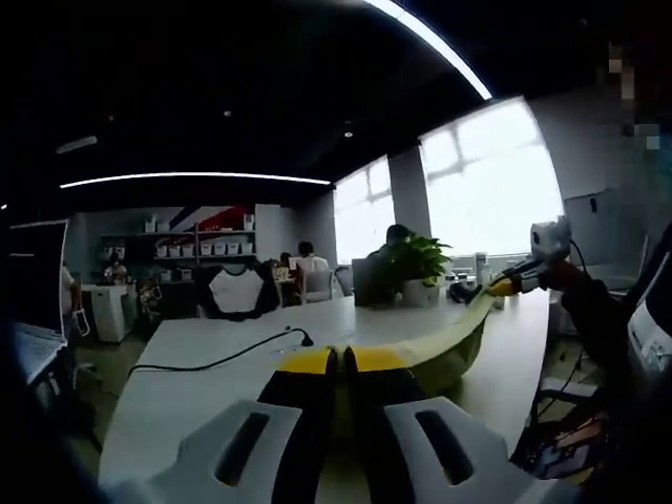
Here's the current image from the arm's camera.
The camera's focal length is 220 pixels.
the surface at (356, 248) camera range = 4.170 m
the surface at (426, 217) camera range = 2.800 m
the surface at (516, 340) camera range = 0.417 m
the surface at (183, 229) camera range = 4.238 m
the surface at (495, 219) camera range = 2.058 m
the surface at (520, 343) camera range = 0.393 m
